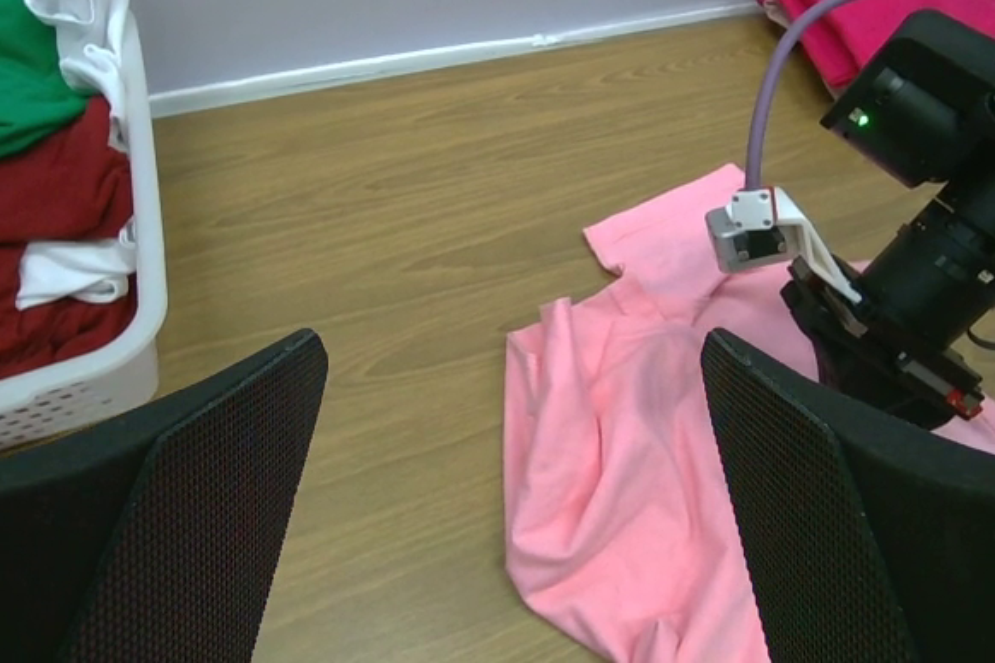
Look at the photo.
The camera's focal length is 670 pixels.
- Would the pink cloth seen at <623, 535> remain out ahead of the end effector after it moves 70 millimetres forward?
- no
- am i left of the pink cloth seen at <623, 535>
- yes
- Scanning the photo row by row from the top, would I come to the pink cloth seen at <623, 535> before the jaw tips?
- no
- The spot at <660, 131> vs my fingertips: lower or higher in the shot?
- higher
